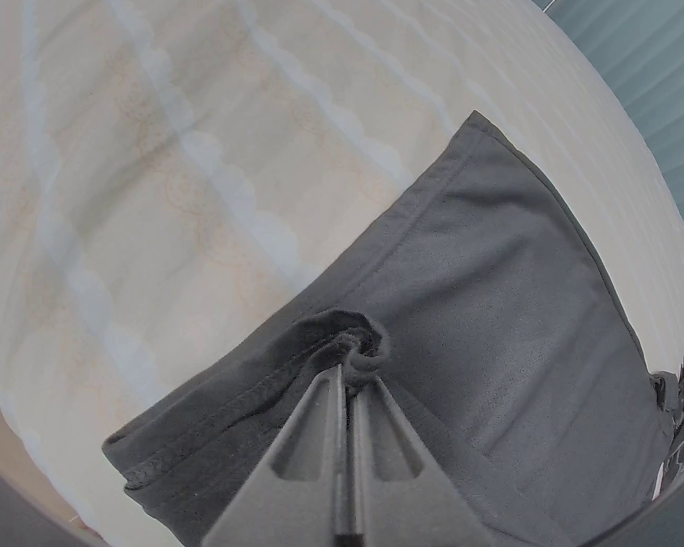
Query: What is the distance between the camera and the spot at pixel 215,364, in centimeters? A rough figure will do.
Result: About 10 cm.
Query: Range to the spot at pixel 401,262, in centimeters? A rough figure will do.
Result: About 13 cm.
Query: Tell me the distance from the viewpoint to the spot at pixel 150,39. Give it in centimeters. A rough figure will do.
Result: About 11 cm.
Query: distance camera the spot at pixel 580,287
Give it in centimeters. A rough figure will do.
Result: About 18 cm.
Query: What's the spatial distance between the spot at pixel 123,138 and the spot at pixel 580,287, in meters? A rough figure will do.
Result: About 0.33 m.
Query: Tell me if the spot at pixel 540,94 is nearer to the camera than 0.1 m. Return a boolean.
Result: False
